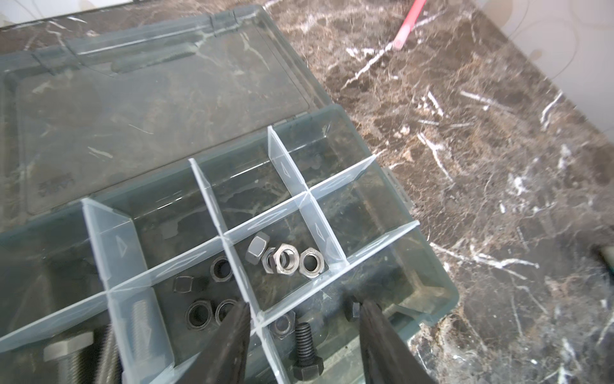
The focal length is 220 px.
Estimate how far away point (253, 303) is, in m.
0.15
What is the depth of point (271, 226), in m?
0.22
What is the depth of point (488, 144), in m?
0.29
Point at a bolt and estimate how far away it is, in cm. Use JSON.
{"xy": [308, 368], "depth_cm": 16.2}
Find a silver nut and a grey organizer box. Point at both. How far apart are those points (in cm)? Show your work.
Silver nut: at (310, 272), depth ≈ 19.9 cm
Grey organizer box: at (148, 192), depth ≈ 18.2 cm
Offset across the image ≈ 15.4 cm
Depth offset = 19.9 − 18.2 = 1.7 cm
Distance = √(offset across the image² + depth offset²) = √(15.4² + 1.7²) = 15.5 cm
